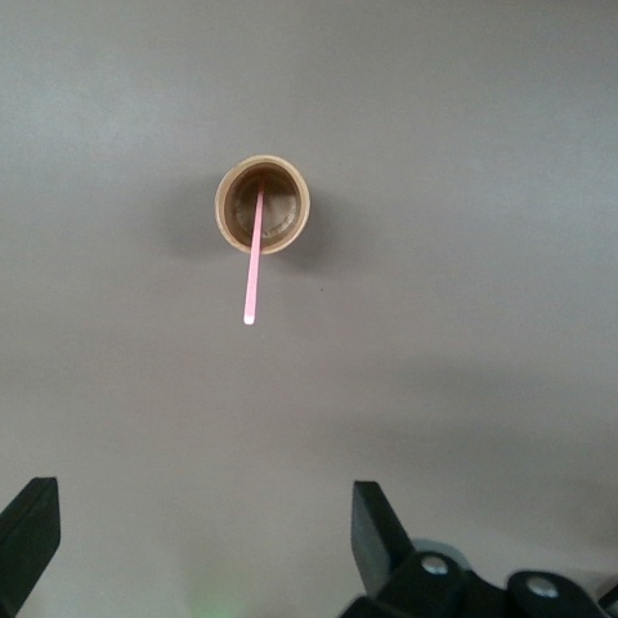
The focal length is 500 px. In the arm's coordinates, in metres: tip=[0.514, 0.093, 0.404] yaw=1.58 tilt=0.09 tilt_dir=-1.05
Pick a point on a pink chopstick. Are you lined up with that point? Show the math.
Pink chopstick: pixel (259, 205)
Spot straight below the gripper: (260, 305)
Offset right in the image ~ 0.003 m
Offset up in the image ~ 0.107 m
Image right, in the arm's axes = (cos(yaw), sin(yaw)) = (cos(1.58), sin(1.58)) = (-0.009, 1.000)
Image up, in the arm's axes = (-sin(yaw), cos(yaw)) = (-1.000, -0.009)
Move = offset right * image right + offset up * image up = 0.003 * (-0.009, 1.000) + 0.107 * (-1.000, -0.009) = (-0.107, 0.002) m
Goal = tip + move = (0.514, 0.093) + (-0.107, 0.002) = (0.407, 0.095) m
Length of the move = sqrt((-0.107)**2 + 0.002**2) = 0.107 m
Lined up (within 0.02 m)? 0.107 >= 0.02, so no
